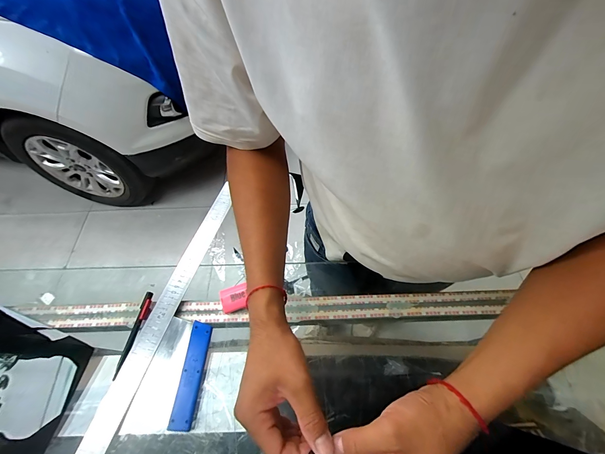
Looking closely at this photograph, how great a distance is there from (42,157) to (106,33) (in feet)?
2.673

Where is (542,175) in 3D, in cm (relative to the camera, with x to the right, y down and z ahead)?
(16.1, -3.4, 18.4)

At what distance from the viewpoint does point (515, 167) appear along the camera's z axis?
18.7cm

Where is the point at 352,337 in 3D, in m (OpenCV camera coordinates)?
(0.199, 0.444, 1.097)

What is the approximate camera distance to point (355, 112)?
0.653ft

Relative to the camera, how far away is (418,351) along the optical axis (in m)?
0.998

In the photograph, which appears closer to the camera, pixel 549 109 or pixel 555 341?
pixel 549 109

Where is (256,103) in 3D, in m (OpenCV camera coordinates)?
(-0.046, -0.122, 0.271)

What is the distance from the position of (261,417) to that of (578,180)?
308 millimetres

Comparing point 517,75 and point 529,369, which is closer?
point 517,75

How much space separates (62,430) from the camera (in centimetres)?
68.8

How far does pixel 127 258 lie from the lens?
1.448m

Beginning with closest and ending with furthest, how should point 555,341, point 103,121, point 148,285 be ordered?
point 555,341
point 103,121
point 148,285

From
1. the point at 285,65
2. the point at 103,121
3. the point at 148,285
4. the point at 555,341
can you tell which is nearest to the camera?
the point at 285,65

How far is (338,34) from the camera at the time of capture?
0.168 meters

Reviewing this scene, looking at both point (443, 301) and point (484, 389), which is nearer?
point (484, 389)

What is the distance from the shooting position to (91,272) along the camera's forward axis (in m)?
1.418

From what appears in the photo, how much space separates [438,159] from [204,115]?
10.49 inches

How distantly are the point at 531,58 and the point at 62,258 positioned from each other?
1953 millimetres

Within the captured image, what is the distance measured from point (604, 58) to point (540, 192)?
0.094m

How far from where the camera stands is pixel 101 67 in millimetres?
1138

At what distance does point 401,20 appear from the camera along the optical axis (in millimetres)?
140

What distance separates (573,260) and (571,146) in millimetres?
137
